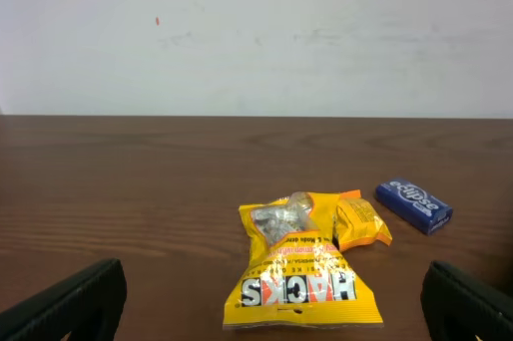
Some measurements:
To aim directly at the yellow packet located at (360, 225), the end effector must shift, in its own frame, down.
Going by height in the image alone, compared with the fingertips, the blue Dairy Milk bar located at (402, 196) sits higher.
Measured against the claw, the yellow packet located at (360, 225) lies right.
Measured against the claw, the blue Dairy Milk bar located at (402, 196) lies right.
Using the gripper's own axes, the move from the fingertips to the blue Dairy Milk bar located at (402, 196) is 14.6 cm right, 12.0 cm down and 23.5 cm forward.
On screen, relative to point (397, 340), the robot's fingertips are higher.
